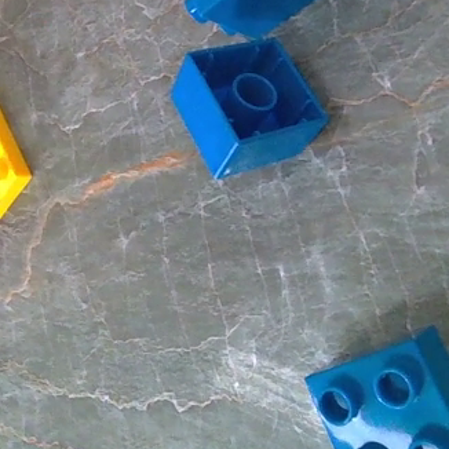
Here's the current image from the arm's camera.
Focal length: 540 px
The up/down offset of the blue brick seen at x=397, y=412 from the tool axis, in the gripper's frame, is 4 centimetres down.
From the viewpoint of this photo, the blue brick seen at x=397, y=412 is 13 centimetres away.
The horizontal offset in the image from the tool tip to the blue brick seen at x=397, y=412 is 5 centimetres right.
